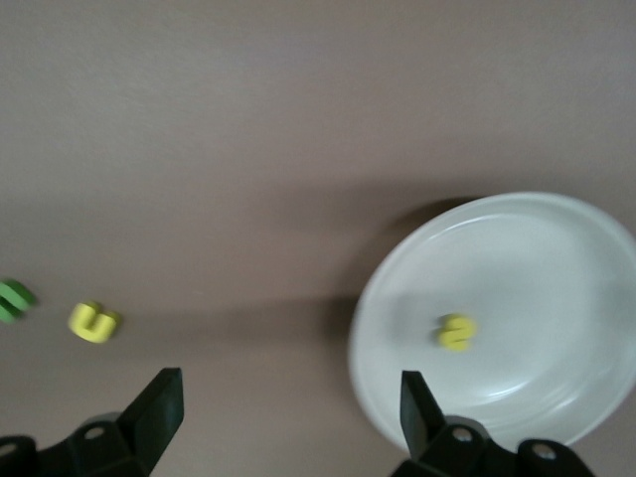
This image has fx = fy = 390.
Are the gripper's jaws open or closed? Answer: Open
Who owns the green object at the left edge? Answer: Can't tell from the photo
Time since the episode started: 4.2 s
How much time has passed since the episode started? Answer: 4.2 seconds have passed since the episode started.
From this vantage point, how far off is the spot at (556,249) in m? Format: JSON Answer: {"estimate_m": 0.254}
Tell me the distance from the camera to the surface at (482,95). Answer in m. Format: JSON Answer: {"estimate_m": 0.236}
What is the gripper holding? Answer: The gripper doesn't appear to be holding anything.
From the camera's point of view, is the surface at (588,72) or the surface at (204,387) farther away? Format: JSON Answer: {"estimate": "surface at (204,387)"}
